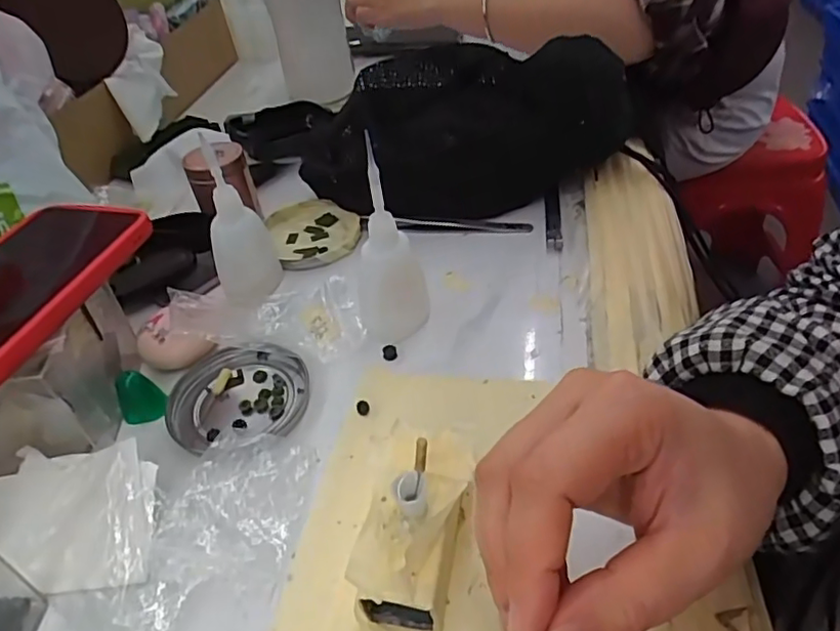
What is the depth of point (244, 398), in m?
0.33
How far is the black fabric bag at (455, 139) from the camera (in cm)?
44.8
